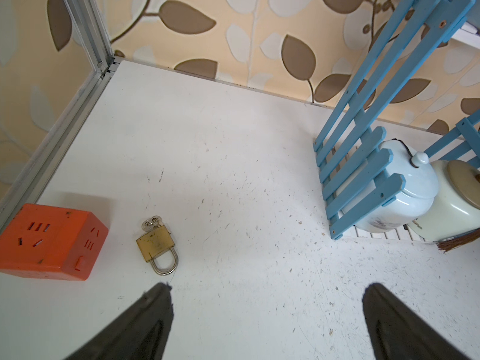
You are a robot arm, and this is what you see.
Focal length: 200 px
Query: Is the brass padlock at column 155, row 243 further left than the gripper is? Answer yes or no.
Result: Yes
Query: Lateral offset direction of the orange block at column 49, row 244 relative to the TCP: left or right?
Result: Left, I think.
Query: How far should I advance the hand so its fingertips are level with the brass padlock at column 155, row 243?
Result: 13.5 centimetres forward.
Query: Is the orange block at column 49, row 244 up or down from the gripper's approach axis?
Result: To aim directly at the orange block at column 49, row 244, the end effector must shift, in its own frame, down.
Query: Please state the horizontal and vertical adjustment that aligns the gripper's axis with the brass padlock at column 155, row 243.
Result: The gripper should go 14.9 centimetres left and 9.9 centimetres down.
